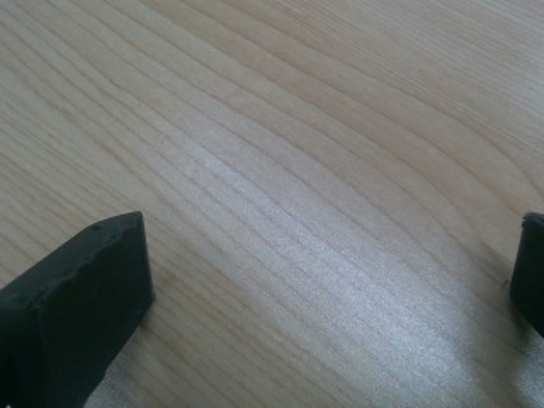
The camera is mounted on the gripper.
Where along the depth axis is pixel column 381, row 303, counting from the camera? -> around 9.4 cm
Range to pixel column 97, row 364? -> around 6.9 cm
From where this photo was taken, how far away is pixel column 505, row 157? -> around 11.0 cm
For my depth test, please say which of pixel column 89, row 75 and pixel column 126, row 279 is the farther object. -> pixel column 89, row 75
